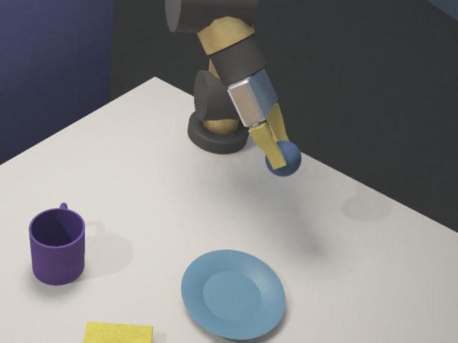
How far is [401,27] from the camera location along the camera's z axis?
3.686m

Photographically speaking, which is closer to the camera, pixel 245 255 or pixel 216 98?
pixel 245 255

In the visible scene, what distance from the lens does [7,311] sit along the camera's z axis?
28.00 inches

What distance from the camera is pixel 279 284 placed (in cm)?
81.9

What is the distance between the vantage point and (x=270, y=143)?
0.740 m

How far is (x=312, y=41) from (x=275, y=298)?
2.674m

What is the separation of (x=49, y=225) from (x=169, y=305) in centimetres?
21.8

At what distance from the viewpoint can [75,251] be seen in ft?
2.388

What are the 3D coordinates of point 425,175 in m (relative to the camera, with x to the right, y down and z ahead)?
(0.912, 0.018, 2.370)

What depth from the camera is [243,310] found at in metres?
0.782

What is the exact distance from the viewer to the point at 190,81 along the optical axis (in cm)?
259.2

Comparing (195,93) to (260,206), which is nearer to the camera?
(260,206)

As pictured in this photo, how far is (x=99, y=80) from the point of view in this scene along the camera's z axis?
51.47 inches

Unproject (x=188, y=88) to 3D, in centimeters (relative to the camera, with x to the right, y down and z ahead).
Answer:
(-20.1, -41.5, 254.3)

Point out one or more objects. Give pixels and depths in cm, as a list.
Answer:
- ball (289, 158): 77.1 cm

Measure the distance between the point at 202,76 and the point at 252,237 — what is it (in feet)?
1.086

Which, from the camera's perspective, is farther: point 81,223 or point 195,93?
point 195,93

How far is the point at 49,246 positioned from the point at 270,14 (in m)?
2.991
